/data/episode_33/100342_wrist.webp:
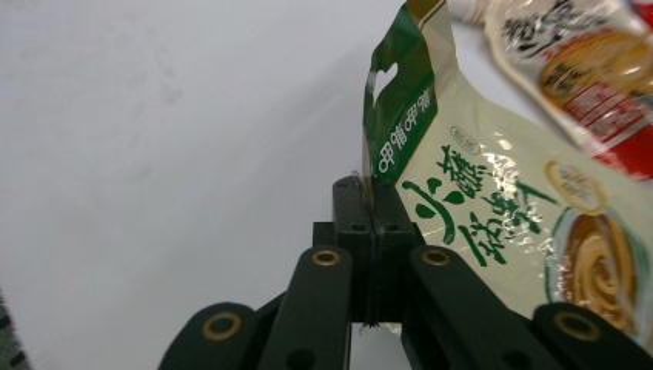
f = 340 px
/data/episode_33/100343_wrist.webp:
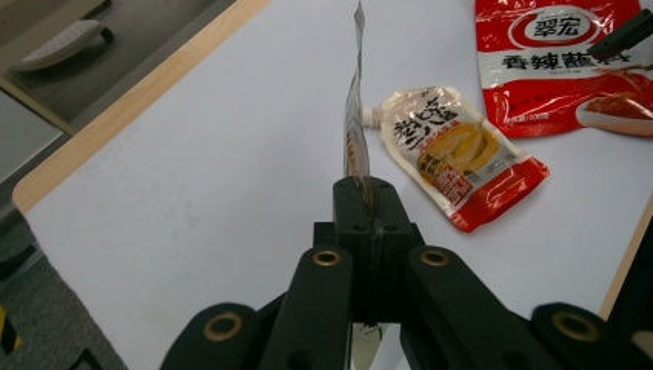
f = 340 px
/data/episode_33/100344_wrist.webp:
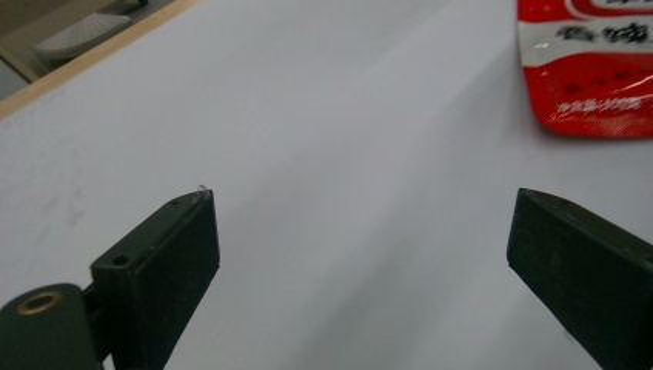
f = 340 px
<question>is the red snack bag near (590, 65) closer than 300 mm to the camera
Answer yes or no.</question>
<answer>yes</answer>
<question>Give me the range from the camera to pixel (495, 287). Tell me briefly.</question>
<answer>It's roughly 157 mm from the lens.</answer>
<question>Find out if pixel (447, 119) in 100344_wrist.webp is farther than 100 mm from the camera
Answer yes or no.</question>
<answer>yes</answer>
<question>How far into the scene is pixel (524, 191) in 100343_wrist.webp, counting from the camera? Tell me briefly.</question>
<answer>264 mm from the camera.</answer>
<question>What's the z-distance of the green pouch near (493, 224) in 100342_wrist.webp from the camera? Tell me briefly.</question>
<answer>165 mm.</answer>
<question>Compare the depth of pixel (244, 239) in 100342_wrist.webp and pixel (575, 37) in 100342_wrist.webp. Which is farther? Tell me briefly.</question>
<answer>Pixel (575, 37) in 100342_wrist.webp sits farther back.</answer>
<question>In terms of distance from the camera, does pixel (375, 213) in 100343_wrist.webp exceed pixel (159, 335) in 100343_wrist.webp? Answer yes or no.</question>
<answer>no</answer>
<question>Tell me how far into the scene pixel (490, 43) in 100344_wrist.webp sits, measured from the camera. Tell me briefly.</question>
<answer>It's roughly 250 mm from the lens.</answer>
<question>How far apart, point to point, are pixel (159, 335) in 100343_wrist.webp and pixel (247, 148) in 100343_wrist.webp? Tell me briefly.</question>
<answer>It's about 196 mm.</answer>
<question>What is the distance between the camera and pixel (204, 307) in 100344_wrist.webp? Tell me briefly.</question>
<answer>It's roughly 178 mm from the lens.</answer>
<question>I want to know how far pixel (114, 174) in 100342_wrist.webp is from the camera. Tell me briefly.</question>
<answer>It's 185 mm away.</answer>
